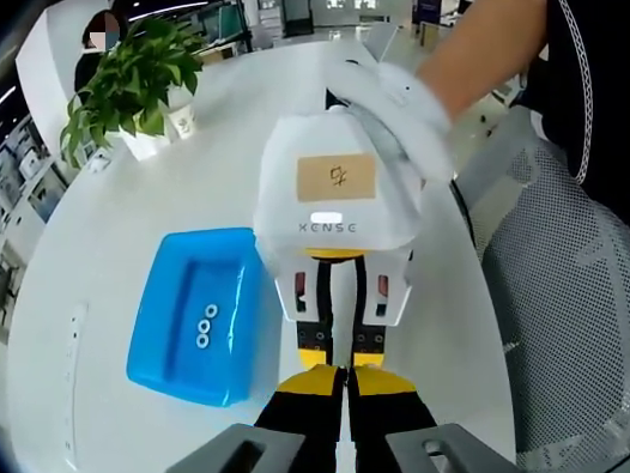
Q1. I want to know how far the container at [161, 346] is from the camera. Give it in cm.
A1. Its depth is about 21.8 centimeters.

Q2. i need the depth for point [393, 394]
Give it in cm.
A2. Approximately 7.2 centimeters.

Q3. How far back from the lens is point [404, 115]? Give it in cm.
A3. Depth: 7.5 centimeters.

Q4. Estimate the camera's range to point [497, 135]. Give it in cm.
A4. It's 24.3 centimeters away.

